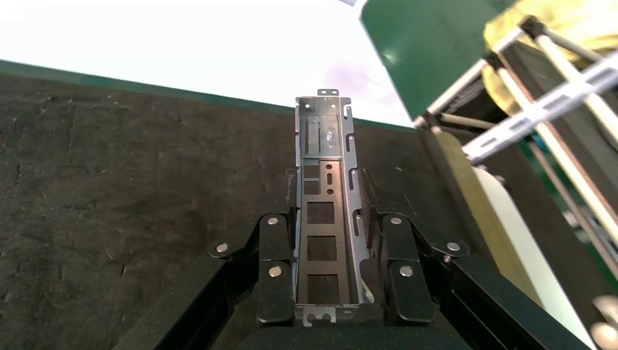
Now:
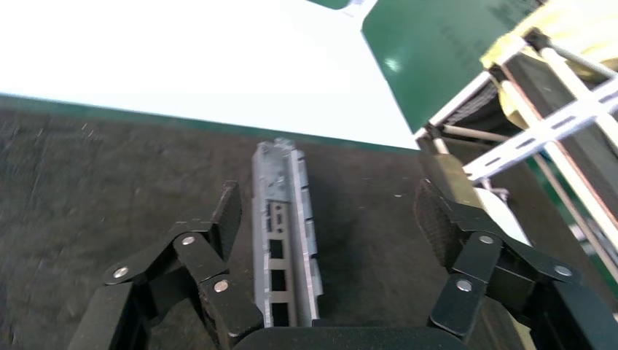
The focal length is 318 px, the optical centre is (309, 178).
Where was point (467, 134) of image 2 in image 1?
[463, 123]
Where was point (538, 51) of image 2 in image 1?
[534, 39]
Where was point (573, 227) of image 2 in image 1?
[566, 214]
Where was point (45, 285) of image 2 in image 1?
[85, 233]
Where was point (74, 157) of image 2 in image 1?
[102, 124]
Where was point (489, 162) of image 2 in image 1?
[485, 143]
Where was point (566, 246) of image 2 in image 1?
[560, 232]
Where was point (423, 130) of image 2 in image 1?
[421, 119]
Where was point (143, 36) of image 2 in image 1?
[152, 19]
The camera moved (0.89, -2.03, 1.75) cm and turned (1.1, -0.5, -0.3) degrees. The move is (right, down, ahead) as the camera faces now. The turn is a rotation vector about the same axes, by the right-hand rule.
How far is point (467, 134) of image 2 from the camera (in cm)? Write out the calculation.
Match in image 1: (463, 123)
Lens distortion: small
Without the rotation = (463, 123) rotated by (-1.1, 0.5, 0.3) degrees = (466, 130)
Parallax in y = 130 - 134 = -4 px, too small to triangulate
Depth ≈ 128.9 cm
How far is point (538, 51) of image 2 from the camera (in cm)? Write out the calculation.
Match in image 1: (534, 39)
Lens distortion: small
Without the rotation = (534, 39) rotated by (-1.1, 0.5, 0.3) degrees = (537, 47)
Parallax in y = 47 - 51 = -4 px, too small to triangulate
Depth ≈ 88.2 cm
